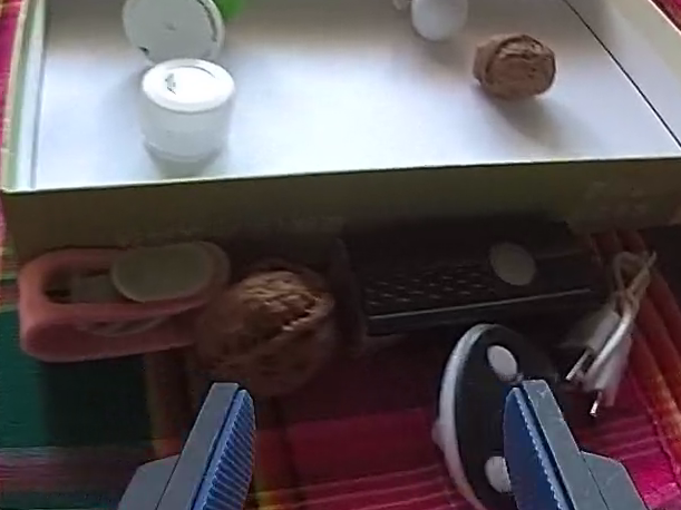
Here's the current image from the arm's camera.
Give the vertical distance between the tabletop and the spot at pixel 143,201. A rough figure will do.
3 centimetres
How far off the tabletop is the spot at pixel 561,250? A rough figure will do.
2 centimetres
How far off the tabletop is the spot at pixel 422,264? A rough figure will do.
2 centimetres
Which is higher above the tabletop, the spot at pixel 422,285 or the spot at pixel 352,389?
The spot at pixel 422,285
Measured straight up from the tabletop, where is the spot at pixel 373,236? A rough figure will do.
2 centimetres
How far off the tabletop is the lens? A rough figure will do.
14 centimetres
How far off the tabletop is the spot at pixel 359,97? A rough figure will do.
0 centimetres
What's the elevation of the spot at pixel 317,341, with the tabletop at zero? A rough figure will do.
2 centimetres
